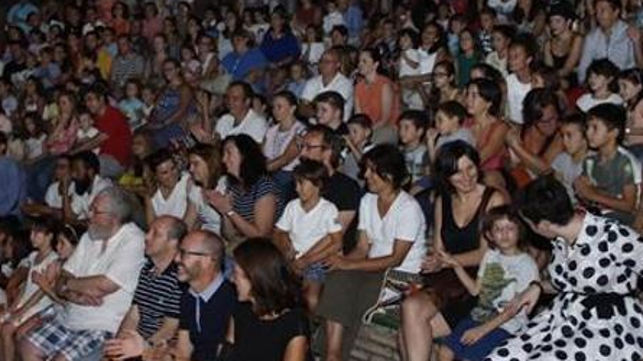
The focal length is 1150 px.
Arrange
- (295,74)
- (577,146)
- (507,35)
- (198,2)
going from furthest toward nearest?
(198,2), (295,74), (507,35), (577,146)

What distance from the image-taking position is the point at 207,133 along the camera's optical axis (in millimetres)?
10743

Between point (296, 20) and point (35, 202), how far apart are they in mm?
4857

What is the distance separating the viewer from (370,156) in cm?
687

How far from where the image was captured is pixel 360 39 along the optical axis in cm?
1362

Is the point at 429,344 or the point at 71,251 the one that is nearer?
the point at 429,344

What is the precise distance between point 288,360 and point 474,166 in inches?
73.9

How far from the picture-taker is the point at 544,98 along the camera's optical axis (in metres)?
8.04

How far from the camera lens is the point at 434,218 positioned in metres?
7.20

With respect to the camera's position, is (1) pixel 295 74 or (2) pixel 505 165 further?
(1) pixel 295 74

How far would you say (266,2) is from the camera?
16.6m

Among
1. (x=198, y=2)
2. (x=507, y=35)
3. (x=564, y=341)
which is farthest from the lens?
(x=198, y=2)

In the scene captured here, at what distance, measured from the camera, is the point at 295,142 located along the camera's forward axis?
9343mm

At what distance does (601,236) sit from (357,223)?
7.78 feet

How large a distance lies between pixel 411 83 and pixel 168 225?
4.74 metres

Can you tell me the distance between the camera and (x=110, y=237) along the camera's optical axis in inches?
295

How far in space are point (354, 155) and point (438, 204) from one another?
6.57ft

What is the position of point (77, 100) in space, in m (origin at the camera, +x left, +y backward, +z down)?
(2.50, -11.59, -0.82)

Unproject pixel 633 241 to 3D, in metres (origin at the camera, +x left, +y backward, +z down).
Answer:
(-1.43, -5.46, 0.28)

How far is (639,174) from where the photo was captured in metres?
6.98

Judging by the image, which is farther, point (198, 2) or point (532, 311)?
point (198, 2)

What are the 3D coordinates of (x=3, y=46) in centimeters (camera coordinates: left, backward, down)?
(453, -1602, -190)

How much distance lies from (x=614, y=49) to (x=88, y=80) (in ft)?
19.7
